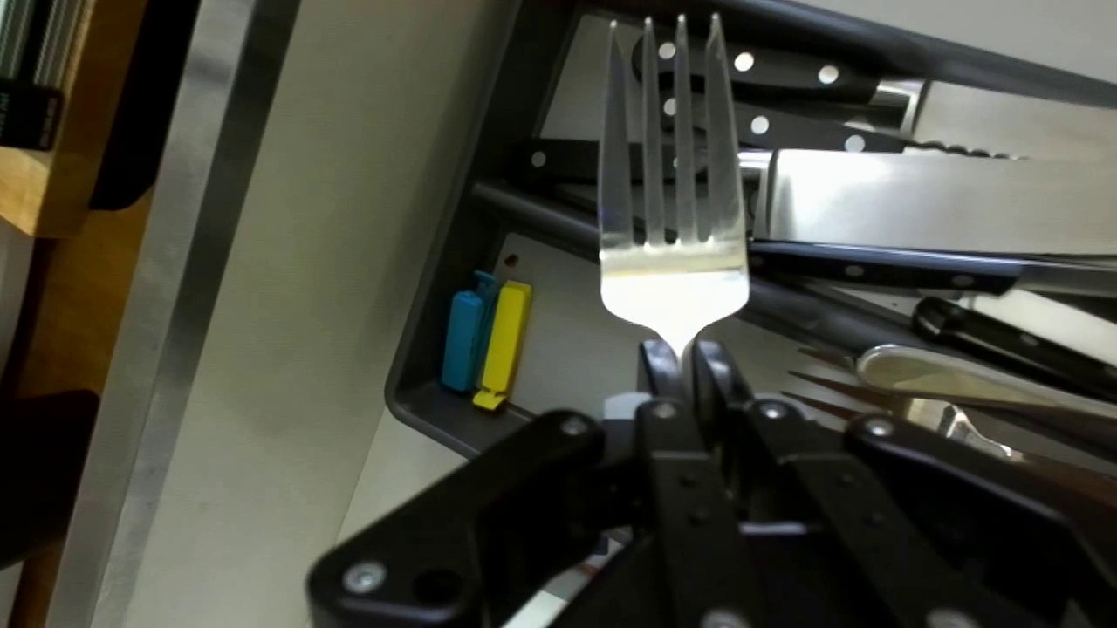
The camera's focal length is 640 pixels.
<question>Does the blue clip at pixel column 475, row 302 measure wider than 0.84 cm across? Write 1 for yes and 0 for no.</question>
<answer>1</answer>
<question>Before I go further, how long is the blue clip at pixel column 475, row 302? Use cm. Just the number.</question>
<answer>6.0</answer>
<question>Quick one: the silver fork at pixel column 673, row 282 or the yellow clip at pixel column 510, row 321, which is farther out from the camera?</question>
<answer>yellow clip</answer>
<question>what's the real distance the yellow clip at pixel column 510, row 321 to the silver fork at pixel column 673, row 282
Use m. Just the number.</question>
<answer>0.158</answer>
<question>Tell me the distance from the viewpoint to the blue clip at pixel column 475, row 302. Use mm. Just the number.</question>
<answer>299</answer>
